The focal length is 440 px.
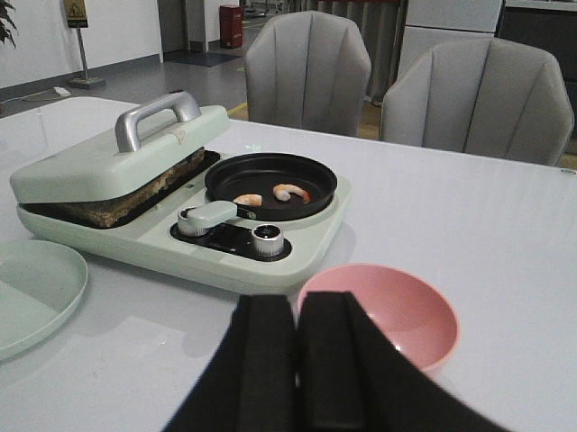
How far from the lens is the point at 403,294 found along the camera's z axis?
409mm

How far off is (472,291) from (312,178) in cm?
23.7

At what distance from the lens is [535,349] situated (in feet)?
1.370

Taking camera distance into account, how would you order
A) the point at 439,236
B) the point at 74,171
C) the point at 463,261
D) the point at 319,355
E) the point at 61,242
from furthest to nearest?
the point at 439,236 → the point at 463,261 → the point at 61,242 → the point at 74,171 → the point at 319,355

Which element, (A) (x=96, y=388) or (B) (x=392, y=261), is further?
(B) (x=392, y=261)

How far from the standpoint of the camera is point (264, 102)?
1788 millimetres

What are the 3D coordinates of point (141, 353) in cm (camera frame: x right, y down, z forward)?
(-12.8, 13.2, 39.8)

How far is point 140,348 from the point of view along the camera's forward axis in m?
0.402

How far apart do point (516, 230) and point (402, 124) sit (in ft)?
2.318

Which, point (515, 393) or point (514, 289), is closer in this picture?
point (515, 393)

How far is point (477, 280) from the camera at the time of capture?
20.12 inches

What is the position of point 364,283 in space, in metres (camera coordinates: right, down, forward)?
(0.074, 0.073, 0.418)

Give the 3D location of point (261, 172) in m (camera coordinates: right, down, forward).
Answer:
(-0.033, -0.046, 0.613)

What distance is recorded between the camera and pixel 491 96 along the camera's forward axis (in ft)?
4.044

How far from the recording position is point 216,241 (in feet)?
1.482

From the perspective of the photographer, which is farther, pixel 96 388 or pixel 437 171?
pixel 437 171

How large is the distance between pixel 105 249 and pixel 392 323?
0.992ft

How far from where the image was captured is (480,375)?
0.386 m

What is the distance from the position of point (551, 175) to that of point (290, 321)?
2.789 feet

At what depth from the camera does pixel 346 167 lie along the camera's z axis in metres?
0.790

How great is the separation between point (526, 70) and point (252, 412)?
1.336m

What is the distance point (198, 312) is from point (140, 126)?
270 mm

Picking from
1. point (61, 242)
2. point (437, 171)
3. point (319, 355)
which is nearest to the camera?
point (319, 355)
